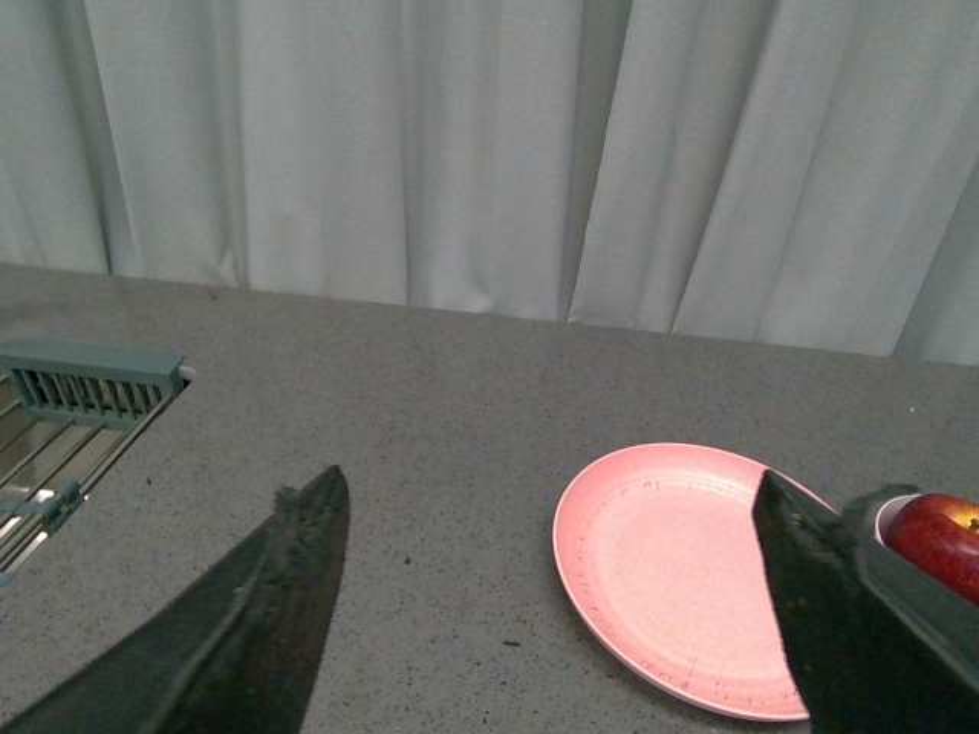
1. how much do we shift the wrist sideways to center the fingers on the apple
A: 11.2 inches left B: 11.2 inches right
B: 11.2 inches right
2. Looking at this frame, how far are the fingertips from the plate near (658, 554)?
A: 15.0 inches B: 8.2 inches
A: 15.0 inches
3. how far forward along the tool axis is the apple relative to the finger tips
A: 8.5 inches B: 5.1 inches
A: 8.5 inches
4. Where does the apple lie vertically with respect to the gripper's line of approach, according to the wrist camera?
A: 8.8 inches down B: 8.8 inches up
A: 8.8 inches down
